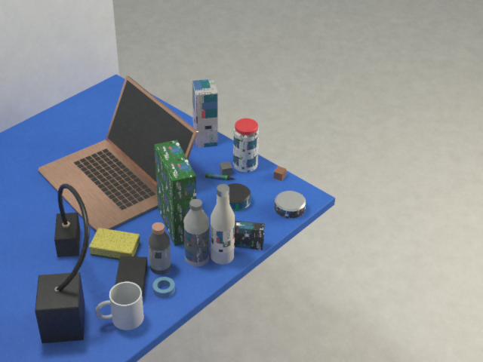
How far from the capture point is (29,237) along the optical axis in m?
2.111

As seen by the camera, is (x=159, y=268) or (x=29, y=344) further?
(x=159, y=268)

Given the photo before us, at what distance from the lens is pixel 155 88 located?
13.784ft

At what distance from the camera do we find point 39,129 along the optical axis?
2483 millimetres

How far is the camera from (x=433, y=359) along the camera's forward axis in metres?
2.883

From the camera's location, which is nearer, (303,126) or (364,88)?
(303,126)

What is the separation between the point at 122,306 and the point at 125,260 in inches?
8.09

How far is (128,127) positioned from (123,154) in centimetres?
8.4

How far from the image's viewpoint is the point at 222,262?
2.049 meters

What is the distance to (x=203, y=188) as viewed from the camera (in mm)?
2283

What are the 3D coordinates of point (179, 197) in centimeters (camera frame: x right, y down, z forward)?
(-15.4, 4.2, 199.9)

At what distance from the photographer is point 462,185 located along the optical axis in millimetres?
3641

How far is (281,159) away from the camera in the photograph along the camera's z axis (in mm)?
3761

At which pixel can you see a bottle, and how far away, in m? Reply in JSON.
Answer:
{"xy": [159, 250], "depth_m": 1.964}

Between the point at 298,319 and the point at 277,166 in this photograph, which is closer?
the point at 277,166

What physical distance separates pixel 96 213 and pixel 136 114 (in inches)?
12.99

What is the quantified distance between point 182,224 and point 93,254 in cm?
24.3

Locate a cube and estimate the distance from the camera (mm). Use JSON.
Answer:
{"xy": [226, 169], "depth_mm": 2306}

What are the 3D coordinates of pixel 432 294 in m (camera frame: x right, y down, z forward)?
(0.744, 0.444, 3.125)
